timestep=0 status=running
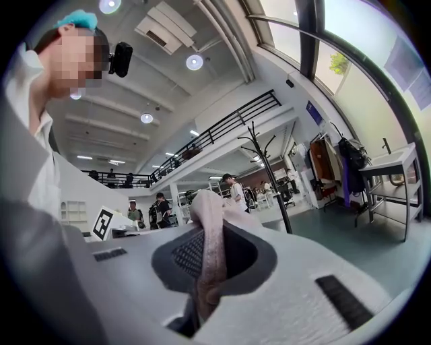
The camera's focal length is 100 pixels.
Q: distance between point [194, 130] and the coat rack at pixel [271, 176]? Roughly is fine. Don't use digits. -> Five hundred three centimetres
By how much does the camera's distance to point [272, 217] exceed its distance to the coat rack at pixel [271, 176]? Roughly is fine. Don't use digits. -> Two hundred thirty-two centimetres
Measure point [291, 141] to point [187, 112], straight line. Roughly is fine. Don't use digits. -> Four hundred eighty-four centimetres
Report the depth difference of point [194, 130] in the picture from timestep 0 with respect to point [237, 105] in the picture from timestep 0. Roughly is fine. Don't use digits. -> One hundred eighty-six centimetres
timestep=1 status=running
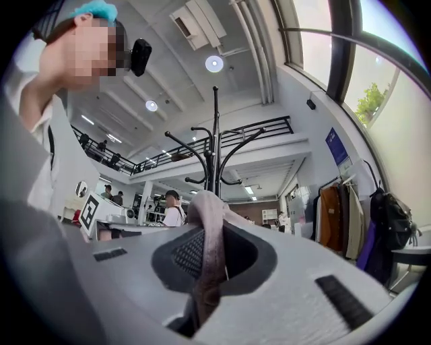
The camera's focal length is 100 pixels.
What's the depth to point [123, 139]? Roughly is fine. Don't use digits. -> Six hundred twelve centimetres
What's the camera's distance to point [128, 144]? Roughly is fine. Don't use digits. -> Six hundred seventy-three centimetres
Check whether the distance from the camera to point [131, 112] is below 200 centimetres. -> No
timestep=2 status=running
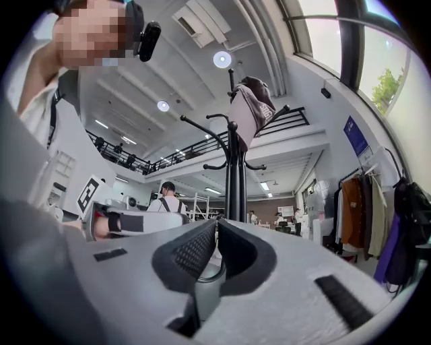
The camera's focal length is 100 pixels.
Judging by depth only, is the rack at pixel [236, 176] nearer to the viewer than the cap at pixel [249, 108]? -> No
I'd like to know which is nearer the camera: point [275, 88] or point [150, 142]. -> Point [275, 88]
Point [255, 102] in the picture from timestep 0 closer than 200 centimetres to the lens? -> No
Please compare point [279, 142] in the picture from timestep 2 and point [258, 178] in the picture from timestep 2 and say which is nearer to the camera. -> Point [279, 142] in the picture from timestep 2
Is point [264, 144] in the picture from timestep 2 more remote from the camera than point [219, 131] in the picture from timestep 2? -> No
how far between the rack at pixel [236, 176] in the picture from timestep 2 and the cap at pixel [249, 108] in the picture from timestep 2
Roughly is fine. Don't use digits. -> Eighteen centimetres
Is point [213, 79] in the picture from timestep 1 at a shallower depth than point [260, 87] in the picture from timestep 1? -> No
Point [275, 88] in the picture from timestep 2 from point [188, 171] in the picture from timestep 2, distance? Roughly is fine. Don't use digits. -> Three hundred eighty-eight centimetres
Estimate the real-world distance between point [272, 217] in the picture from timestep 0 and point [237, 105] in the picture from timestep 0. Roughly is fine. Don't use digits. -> Four hundred twenty-three centimetres
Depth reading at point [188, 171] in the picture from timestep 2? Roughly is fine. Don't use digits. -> Three hundred twenty-two centimetres
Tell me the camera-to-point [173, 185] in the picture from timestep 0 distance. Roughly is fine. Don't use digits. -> Four hundred fifty centimetres
